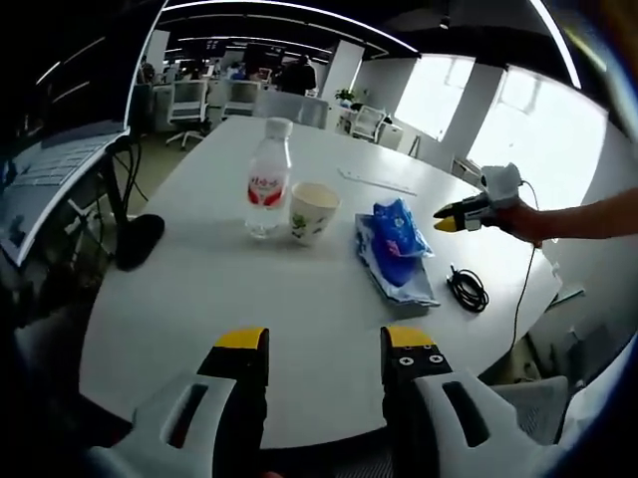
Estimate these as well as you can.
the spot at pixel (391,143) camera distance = 332.2 centimeters
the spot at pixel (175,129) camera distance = 222.0 centimeters
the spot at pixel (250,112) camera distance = 213.0 centimeters
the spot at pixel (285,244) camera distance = 31.9 centimeters
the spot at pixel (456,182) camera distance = 120.5 centimeters
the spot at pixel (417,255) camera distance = 35.2 centimeters
